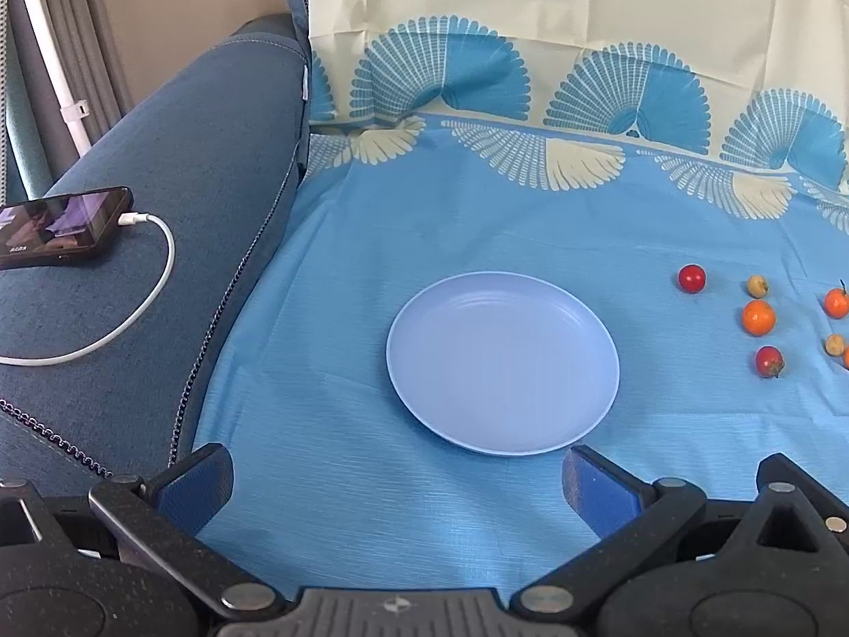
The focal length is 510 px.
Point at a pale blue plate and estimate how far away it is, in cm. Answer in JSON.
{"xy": [504, 363], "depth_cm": 42.9}
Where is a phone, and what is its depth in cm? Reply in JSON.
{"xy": [48, 228], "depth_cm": 30.6}
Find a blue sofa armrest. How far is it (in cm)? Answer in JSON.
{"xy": [143, 254], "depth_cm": 32.8}
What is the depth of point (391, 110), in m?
0.672
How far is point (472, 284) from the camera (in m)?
0.473
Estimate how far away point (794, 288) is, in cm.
48.3
